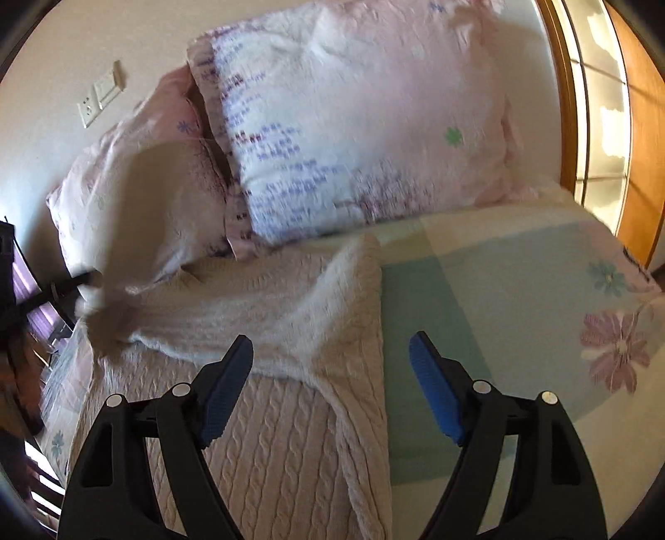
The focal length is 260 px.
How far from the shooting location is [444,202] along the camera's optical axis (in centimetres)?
26.9

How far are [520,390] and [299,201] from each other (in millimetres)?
280

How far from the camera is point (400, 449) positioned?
0.13 meters

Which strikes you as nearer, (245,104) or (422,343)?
(422,343)

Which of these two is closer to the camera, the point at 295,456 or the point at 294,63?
the point at 295,456

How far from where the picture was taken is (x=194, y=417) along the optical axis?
0.06 m

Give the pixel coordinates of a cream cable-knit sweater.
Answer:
(266, 435)

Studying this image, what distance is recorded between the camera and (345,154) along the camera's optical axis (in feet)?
0.80

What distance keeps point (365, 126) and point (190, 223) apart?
0.25m

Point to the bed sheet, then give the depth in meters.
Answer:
(477, 290), 0.196 meters

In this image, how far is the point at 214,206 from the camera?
0.31 m

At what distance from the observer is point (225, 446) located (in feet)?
0.49

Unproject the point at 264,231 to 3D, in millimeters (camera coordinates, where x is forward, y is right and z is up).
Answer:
(312, -86, 59)

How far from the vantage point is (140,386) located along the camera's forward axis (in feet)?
0.66

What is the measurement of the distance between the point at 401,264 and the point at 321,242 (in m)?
0.10

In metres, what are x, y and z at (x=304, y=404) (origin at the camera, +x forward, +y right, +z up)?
(0.158, -0.019, -0.087)

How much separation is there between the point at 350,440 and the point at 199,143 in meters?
0.37

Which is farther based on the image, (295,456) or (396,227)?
(396,227)

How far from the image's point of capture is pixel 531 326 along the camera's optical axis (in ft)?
0.50
